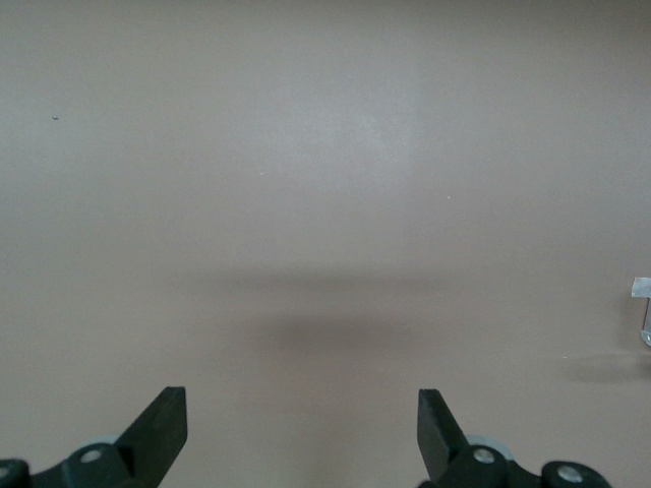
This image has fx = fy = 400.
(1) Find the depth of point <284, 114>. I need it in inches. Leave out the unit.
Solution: 22
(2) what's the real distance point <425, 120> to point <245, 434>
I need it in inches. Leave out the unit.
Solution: 22
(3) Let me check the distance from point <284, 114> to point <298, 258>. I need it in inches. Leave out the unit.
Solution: 8
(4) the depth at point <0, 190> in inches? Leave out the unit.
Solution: 23
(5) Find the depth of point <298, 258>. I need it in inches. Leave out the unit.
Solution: 23
